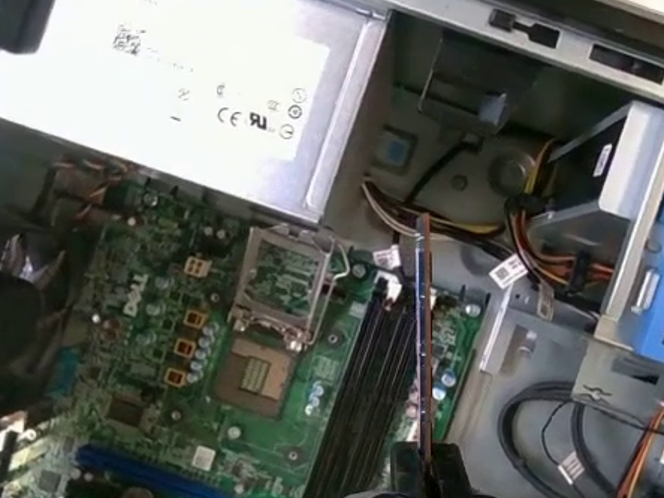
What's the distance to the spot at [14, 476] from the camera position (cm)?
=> Roughly 36.9 centimeters.
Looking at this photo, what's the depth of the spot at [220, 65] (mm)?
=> Roughly 217 millimeters.
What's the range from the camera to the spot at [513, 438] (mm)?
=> Roughly 356 millimeters.
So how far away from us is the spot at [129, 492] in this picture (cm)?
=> Roughly 35.7 centimeters.
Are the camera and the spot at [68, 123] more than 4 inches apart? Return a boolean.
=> True
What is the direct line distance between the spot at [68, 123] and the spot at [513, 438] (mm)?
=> Roughly 297 millimeters.
